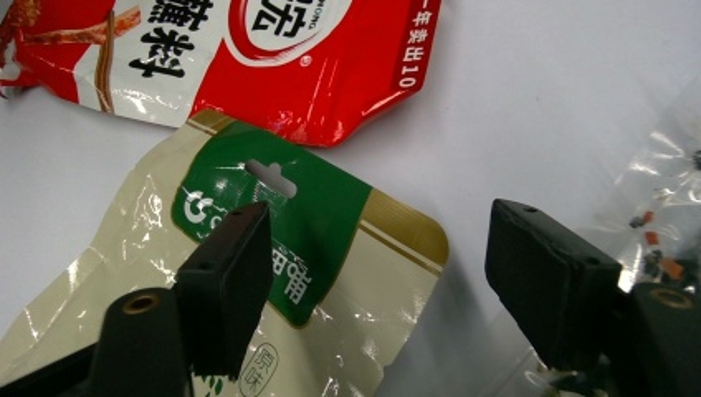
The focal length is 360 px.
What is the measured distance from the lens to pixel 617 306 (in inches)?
2.45

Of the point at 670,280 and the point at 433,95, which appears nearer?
the point at 670,280

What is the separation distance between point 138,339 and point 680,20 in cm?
20.5

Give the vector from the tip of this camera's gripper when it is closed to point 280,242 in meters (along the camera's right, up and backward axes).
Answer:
(-0.031, -0.007, -0.002)

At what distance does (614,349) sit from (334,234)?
67mm

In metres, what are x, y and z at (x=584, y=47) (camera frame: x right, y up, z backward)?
(0.095, 0.061, -0.144)

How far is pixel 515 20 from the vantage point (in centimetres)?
15.3

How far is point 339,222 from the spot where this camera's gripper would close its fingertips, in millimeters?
15

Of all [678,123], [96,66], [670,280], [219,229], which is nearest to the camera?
[219,229]

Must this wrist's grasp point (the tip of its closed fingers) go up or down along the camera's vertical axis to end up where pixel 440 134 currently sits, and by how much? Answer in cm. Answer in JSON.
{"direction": "up", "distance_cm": 3.1}

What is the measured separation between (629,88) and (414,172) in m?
0.087

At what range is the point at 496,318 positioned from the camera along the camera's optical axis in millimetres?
115

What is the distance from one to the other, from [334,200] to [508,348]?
71mm

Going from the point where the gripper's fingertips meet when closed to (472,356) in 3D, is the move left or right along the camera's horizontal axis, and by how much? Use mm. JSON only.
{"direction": "right", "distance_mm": 30}

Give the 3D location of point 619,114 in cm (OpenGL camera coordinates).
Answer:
(10.0, 3.1, -13.2)

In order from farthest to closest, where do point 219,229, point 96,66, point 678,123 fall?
point 96,66
point 678,123
point 219,229

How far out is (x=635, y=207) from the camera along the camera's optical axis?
111 millimetres

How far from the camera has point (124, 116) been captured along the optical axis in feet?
0.528

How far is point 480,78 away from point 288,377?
13.1cm

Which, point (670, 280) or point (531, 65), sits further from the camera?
point (531, 65)

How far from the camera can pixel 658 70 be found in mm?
136

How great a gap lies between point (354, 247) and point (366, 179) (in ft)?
0.147

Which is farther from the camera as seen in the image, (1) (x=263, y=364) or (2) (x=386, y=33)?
(2) (x=386, y=33)

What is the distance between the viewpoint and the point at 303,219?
111 millimetres

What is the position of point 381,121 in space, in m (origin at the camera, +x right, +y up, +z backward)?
(0.013, 0.031, -0.147)

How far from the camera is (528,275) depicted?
76 mm

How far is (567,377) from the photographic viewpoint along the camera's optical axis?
9.2 cm
